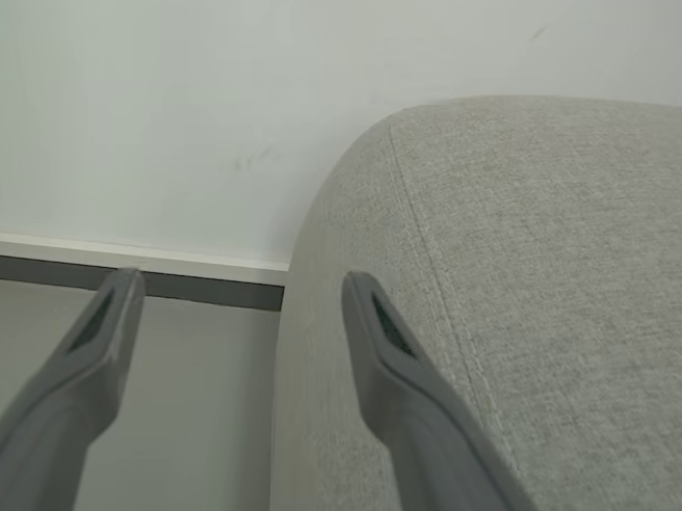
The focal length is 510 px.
distance from the spot at pixel <408, 293> to the spot at pixel <213, 4> in inches? No need to be exact.
Answer: 13
Determine whether the spot at pixel <34, 434> is positioned farther from the camera than the spot at pixel <307, 110>.
Answer: no
Estimate depth: the spot at pixel <213, 4>. Answer in inches. No need to be exact.
Answer: 16
Could you estimate how far the spot at pixel <408, 293> is from the camera in inches? No need to be exact.
Answer: 8
